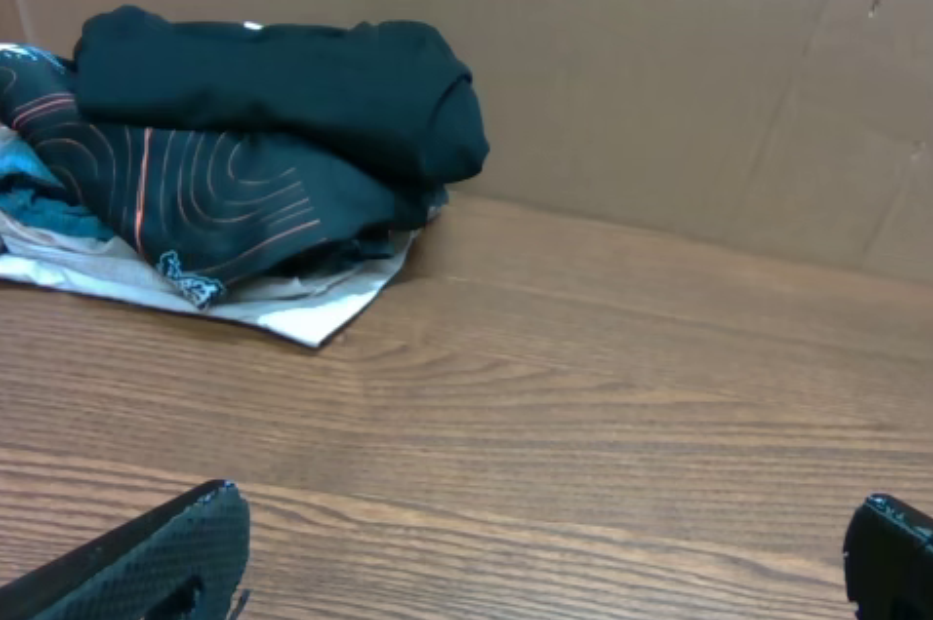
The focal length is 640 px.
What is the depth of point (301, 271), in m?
0.385
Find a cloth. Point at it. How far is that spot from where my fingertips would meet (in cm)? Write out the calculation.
Where the fingertips would meet: at (545, 518), depth ≈ 9.5 cm
Cloth: at (362, 88), depth ≈ 38.4 cm
Forward = object depth − fingertip depth = 38.4 − 9.5 = 28.9 cm
Right of the fingertips ≈ -11.4 cm
Down from the fingertips ≈ -15.9 cm
Distance = √(forward² + right² + down²) = √(28.9² + (-11.4)² + (-15.9)²) = 34.9 cm
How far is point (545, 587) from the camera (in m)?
0.272
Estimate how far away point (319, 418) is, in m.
0.328
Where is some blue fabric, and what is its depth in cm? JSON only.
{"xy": [24, 192], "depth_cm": 34.7}
